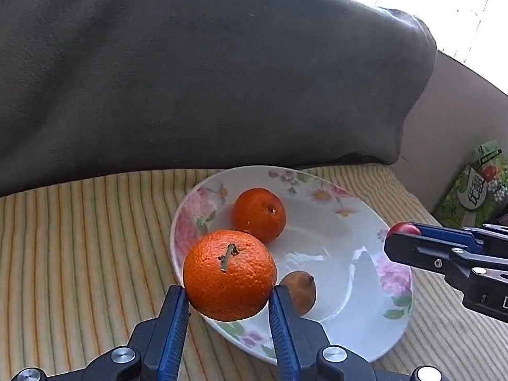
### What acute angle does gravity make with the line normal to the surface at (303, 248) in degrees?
2

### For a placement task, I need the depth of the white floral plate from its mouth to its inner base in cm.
2.8

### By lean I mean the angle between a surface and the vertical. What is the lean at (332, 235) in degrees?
57

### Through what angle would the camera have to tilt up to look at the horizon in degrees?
37

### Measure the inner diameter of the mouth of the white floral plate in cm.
16.6

